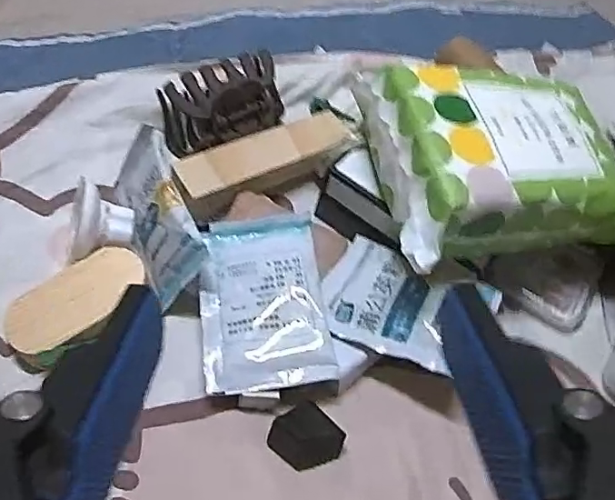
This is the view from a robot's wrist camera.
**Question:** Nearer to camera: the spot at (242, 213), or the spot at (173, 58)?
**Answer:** The spot at (242, 213).

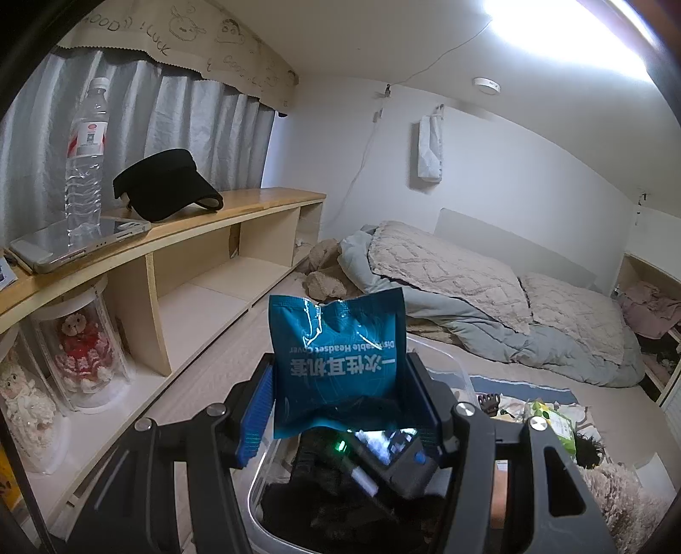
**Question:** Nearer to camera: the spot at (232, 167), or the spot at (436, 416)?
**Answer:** The spot at (436, 416).

